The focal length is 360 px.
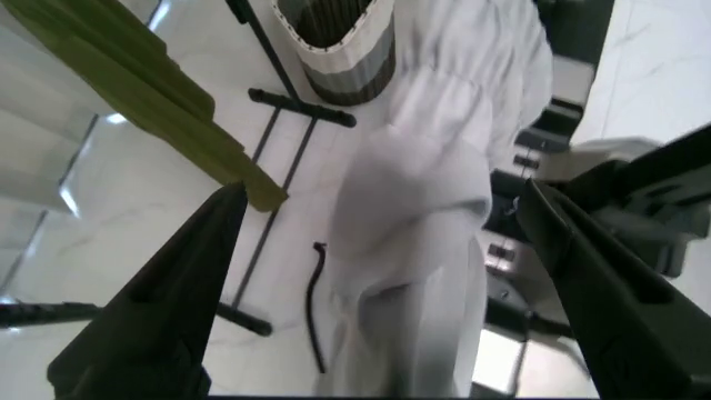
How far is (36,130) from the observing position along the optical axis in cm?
119.1

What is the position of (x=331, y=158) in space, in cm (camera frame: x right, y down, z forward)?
(-7.2, -14.7, 122.2)

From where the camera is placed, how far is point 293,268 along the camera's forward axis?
3.750 feet

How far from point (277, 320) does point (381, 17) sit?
0.90 metres

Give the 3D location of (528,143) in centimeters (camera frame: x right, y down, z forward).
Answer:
(20.1, -6.7, 41.2)

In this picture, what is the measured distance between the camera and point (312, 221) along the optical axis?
1175 mm

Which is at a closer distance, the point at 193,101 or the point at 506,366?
the point at 506,366

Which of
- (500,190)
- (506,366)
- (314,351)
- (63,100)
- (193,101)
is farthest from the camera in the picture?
(63,100)

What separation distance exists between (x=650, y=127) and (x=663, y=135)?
0.04m

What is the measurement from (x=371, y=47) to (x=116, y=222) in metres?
1.07

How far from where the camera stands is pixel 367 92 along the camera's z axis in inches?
45.42

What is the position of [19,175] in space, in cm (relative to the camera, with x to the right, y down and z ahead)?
(-109.4, -8.9, 117.0)

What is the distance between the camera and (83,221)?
1287 mm

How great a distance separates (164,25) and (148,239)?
873mm

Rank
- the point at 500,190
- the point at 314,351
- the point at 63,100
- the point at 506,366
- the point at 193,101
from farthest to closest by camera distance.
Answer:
the point at 63,100 → the point at 314,351 → the point at 193,101 → the point at 500,190 → the point at 506,366

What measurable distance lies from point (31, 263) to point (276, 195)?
3.536ft

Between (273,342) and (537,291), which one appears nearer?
(537,291)

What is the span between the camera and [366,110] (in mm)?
1241

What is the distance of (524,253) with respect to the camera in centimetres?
37.5

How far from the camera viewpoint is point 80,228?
4.205 ft

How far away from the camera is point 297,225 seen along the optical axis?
3.870ft

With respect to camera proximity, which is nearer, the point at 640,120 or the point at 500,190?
the point at 500,190

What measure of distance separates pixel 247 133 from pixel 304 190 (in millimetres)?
312
